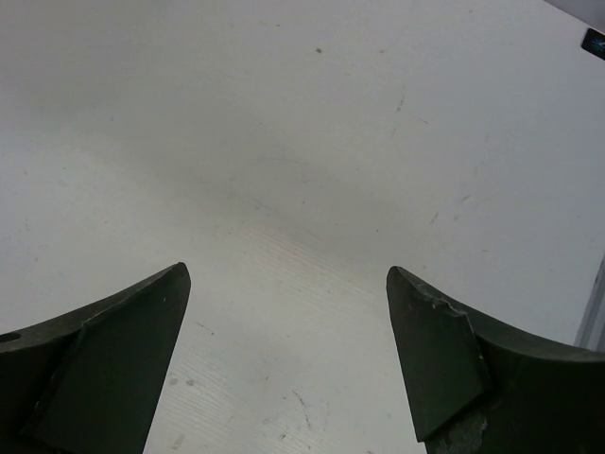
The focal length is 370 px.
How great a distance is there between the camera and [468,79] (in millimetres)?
430

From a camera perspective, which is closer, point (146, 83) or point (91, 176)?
point (91, 176)

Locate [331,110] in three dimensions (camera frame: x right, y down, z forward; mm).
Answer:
(32, -135, 409)

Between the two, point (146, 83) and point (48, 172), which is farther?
point (146, 83)

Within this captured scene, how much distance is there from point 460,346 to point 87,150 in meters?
0.407

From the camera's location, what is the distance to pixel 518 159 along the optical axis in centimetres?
41.6

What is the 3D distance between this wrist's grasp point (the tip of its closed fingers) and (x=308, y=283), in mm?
224

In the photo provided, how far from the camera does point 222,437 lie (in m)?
0.337

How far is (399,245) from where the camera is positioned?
1.266 feet

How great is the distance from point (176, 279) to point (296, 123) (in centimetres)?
30.1

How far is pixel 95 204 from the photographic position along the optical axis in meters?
0.368

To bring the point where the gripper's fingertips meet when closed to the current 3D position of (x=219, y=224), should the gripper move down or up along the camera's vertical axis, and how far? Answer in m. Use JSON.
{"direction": "up", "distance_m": 0.025}

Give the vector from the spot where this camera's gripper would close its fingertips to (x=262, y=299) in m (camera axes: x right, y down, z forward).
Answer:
(-0.033, 0.049, 0.215)

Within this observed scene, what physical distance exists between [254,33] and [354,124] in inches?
6.11

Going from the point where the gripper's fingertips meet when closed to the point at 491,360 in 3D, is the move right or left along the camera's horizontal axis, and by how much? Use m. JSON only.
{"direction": "right", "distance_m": 0.041}

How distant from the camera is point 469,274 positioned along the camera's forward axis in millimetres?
386

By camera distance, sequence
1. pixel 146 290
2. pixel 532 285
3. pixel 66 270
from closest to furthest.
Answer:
pixel 146 290 < pixel 66 270 < pixel 532 285

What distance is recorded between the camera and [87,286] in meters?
0.353

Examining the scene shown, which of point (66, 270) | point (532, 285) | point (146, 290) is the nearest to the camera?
point (146, 290)

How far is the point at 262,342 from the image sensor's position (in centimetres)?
35.6

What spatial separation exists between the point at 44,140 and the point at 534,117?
0.540m

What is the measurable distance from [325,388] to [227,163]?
0.806 feet

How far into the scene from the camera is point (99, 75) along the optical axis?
395 millimetres

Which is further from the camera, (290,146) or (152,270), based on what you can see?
(290,146)

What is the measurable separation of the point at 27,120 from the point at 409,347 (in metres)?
0.439

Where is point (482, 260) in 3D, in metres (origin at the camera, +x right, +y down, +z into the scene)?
(0.190, 0.030, 0.390)

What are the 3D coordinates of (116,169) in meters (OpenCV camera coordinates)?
(-0.191, -0.064, 0.377)
